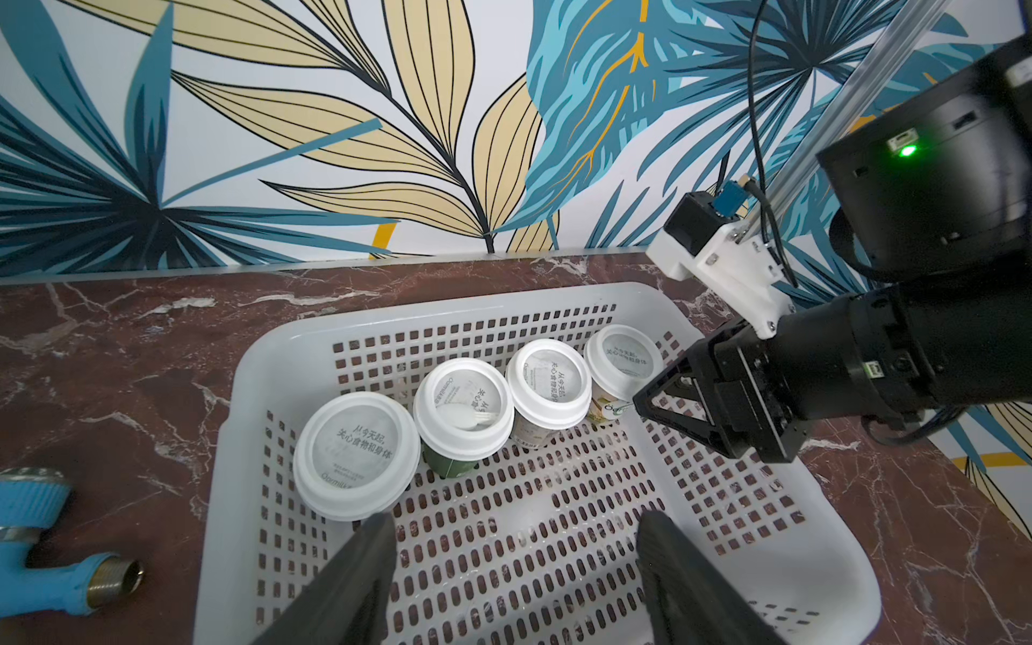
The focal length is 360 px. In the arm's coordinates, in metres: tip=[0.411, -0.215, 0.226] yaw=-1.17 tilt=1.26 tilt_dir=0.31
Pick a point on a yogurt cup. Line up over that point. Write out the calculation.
Yogurt cup: pixel (546, 372)
Where the gripper would land: (434, 630)
Gap right in the image: about 0.061 m
Gap up in the image: about 0.150 m
Image right, in the arm's axes = (cos(yaw), sin(yaw)) = (cos(-1.17), sin(-1.17)) = (0.390, -0.921)
Image up, in the arm's axes = (-sin(yaw), cos(yaw)) = (0.921, 0.390)
Move = gap right * image right + gap up * image up = 0.061 * (0.390, -0.921) + 0.150 * (0.921, 0.390) = (0.162, 0.002) m
Goal = tip + move = (0.411, -0.215) + (0.162, 0.002) = (0.573, -0.213) m
Distance to move = sqrt(0.162^2 + 0.002^2) = 0.162 m
Lined up already (within 0.02 m)? 0.162 >= 0.02, so no
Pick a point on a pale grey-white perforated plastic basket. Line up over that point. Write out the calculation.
Pale grey-white perforated plastic basket: pixel (517, 567)
Where the gripper would land: (434, 630)
Gap right in the image: about 0.056 m
Gap up in the image: about 0.036 m
Image right, in the arm's axes = (cos(yaw), sin(yaw)) = (cos(-1.17), sin(-1.17)) = (0.390, -0.921)
Image up, in the arm's axes = (-sin(yaw), cos(yaw)) = (0.921, 0.390)
Move = gap right * image right + gap up * image up = 0.056 * (0.390, -0.921) + 0.036 * (0.921, 0.390) = (0.055, -0.038) m
Goal = tip + move = (0.411, -0.215) + (0.055, -0.038) = (0.466, -0.253) m
Distance to move = sqrt(0.055^2 + (-0.038)^2) = 0.067 m
Lined up already (within 0.02 m)? 0.067 >= 0.02, so no
